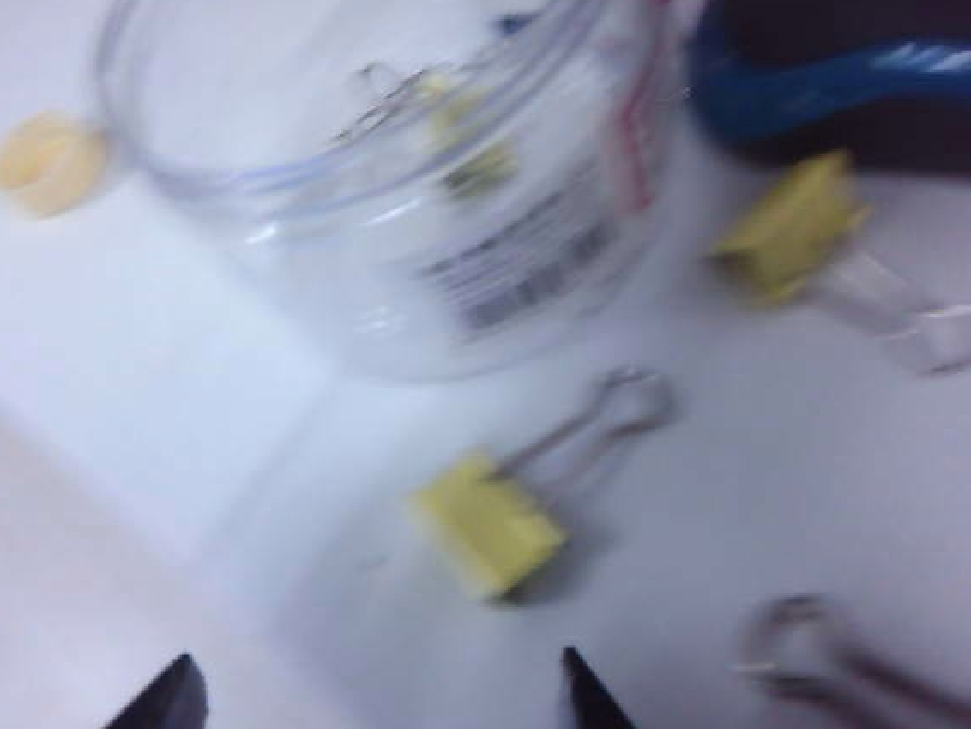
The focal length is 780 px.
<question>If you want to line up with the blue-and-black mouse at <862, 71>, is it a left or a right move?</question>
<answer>Hmm, right.</answer>
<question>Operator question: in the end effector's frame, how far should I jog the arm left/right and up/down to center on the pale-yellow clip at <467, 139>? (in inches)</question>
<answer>The alignment correction needed for the pale-yellow clip at <467, 139> in the end effector's frame is 0.4 inches to the right and 1.9 inches up.</answer>
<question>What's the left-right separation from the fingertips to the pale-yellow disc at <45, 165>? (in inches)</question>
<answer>Best guess: 5.0 inches to the left.</answer>
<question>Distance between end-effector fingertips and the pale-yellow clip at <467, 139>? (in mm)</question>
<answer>It's 75 millimetres.</answer>
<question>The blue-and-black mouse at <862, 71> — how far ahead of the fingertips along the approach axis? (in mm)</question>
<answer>The blue-and-black mouse at <862, 71> is 79 millimetres ahead.</answer>
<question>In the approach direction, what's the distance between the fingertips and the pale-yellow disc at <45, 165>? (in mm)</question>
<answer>Approximately 179 millimetres.</answer>
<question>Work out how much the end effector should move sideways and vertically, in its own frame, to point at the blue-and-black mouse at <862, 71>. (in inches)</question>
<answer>It's 3.0 inches to the right and 2.1 inches up.</answer>
